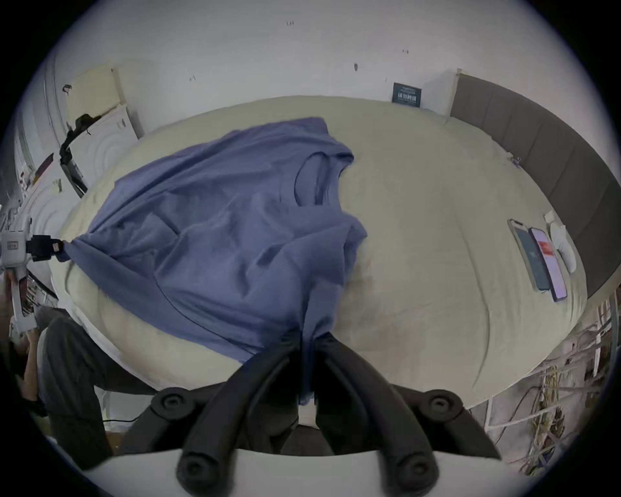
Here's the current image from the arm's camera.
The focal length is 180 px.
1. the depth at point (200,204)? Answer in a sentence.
Point (200,204) sits 22.7 cm from the camera.
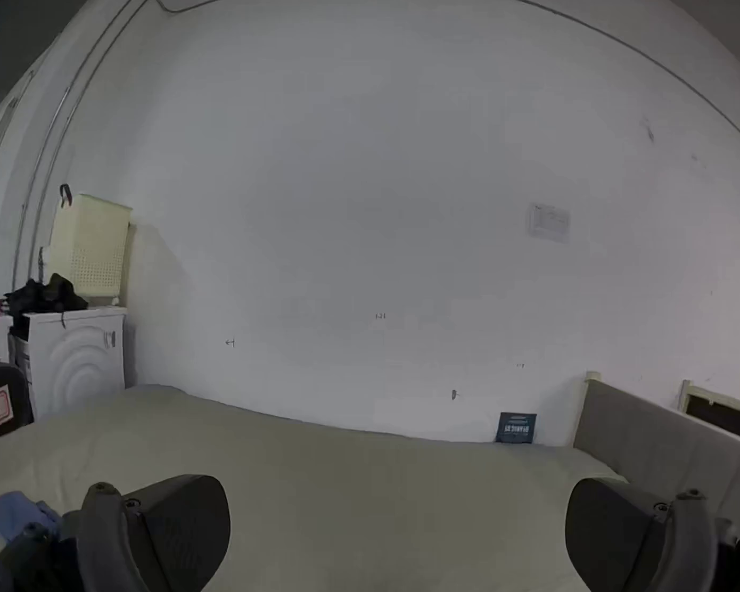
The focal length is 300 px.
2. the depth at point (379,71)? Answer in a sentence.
Point (379,71) sits 124.9 cm from the camera.
